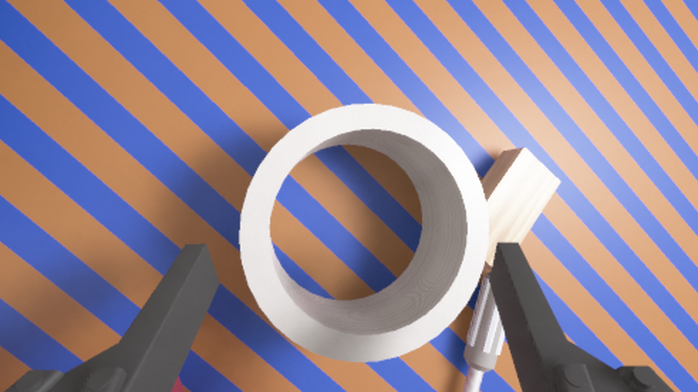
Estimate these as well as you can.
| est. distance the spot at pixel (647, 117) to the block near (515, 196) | 5 inches |
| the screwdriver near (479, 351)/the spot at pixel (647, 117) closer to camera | The screwdriver near (479, 351) |
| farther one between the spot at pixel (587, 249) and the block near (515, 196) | The spot at pixel (587, 249) |
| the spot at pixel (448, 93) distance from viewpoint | 8 inches |
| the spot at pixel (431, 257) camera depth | 7 inches |
